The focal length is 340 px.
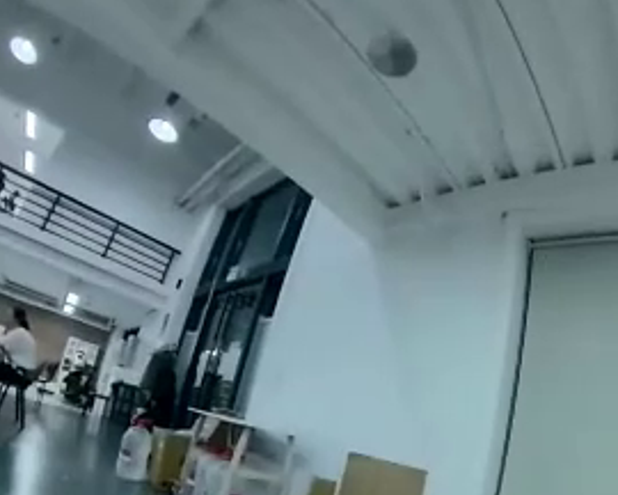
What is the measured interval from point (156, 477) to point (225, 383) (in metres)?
1.90

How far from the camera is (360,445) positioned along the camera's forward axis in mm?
2001

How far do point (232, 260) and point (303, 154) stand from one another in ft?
13.32

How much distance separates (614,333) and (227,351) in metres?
4.50

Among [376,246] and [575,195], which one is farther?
[376,246]

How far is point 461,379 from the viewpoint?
1739 mm

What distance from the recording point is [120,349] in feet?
22.73

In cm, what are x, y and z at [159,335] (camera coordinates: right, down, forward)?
(-287.1, 148.7, 652.1)

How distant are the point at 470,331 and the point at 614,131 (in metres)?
1.46

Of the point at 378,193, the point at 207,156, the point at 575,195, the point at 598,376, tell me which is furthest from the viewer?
the point at 207,156

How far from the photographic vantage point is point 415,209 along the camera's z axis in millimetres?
2724

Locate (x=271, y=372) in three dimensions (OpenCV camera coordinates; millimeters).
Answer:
(-391, 1136, 3183)

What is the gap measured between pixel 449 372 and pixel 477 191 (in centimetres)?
131.2

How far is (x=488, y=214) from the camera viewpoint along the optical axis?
222.7 centimetres

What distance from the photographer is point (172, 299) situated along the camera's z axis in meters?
6.88

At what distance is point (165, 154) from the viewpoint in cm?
728.2

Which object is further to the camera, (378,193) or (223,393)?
(223,393)

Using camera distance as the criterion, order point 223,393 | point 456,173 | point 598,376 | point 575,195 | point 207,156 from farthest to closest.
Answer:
1. point 207,156
2. point 223,393
3. point 456,173
4. point 575,195
5. point 598,376

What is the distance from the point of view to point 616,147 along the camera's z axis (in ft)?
5.35

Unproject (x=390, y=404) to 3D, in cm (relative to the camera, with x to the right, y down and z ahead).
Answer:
(49.3, 98.2, 201.0)

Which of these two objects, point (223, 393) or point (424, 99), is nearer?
point (424, 99)

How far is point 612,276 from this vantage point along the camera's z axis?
5.218ft

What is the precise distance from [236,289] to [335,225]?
243.7 centimetres
